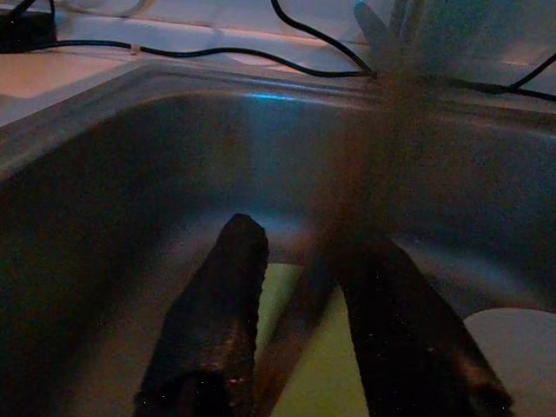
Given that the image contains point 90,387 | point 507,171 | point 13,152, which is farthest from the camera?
point 507,171

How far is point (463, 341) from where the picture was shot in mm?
60

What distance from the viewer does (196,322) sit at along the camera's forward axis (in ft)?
0.197

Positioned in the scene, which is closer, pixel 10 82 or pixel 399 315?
pixel 399 315

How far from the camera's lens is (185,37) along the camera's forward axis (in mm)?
413

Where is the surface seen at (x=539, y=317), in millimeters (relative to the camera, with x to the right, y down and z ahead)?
(233, 100, 310)

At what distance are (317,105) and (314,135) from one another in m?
0.029

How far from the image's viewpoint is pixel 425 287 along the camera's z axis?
0.070m

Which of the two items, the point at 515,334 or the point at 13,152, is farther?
the point at 515,334

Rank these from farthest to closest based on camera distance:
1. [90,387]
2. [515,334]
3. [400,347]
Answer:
[515,334] > [90,387] > [400,347]

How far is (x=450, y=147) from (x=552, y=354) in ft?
0.638

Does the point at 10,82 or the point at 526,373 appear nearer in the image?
the point at 526,373

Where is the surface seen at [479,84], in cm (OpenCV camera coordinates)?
(23.1, -13.8, 39.8)

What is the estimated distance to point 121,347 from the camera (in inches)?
10.69

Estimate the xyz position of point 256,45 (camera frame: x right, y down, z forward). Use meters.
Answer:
(-0.026, -0.187, 0.408)

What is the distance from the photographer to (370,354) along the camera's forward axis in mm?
76

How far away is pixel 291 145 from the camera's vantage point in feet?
1.194

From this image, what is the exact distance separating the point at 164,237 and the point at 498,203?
340 millimetres

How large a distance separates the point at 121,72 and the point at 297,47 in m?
0.194

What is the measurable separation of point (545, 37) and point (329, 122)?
254 mm

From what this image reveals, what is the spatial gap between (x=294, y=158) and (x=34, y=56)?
0.304 m

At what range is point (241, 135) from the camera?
36.0cm

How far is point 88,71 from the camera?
13.64 inches
